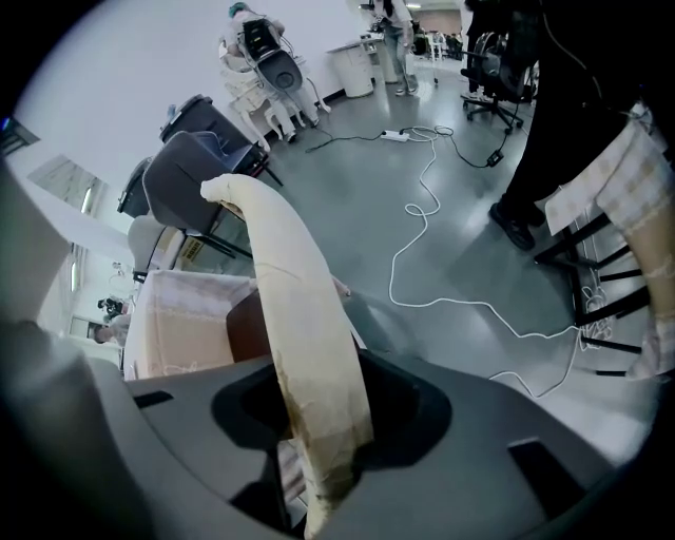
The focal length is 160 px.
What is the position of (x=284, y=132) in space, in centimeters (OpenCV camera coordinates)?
(-60.5, -172.4, 152.5)

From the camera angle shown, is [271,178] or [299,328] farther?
[271,178]

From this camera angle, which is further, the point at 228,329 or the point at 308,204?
the point at 308,204

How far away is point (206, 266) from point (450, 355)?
6.349ft

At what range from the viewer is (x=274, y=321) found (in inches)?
2.84

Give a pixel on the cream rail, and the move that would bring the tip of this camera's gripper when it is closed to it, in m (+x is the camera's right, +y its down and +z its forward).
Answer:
(291, 305), offset (-0.014, -0.037, -0.030)

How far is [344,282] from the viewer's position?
79.3 cm

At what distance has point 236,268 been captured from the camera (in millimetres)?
1113

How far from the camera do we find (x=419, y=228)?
741mm

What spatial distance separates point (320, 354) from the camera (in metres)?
0.072

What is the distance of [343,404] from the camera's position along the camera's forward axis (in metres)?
0.066

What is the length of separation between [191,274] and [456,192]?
1.269 m

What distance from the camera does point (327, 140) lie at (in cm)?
128.1

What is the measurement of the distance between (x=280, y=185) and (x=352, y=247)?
0.966 m

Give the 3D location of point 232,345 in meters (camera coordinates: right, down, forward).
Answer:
(-0.283, 0.202, 0.380)

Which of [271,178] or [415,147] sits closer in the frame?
[415,147]

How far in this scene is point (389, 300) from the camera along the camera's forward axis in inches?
27.21

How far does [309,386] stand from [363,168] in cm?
124.9
